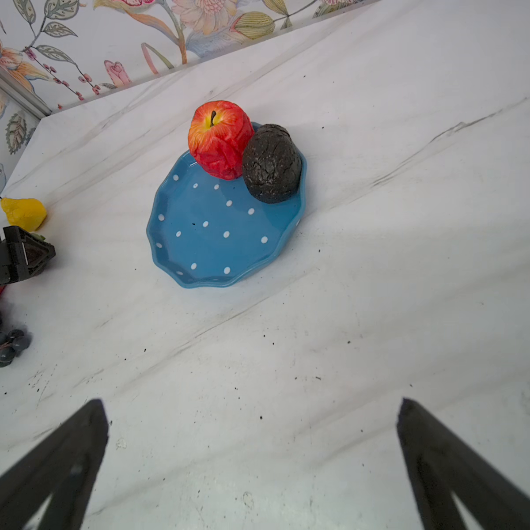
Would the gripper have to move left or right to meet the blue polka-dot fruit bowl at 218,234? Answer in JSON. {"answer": "left"}
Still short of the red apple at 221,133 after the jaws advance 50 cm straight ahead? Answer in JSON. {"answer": false}
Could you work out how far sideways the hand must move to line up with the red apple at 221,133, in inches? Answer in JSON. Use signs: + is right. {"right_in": -1.3}
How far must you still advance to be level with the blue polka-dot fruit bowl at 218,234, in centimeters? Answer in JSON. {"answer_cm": 23.8}
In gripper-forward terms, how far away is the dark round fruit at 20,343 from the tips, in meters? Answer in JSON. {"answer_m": 0.236}
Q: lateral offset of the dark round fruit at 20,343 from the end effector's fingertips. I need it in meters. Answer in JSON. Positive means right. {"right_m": -0.307}
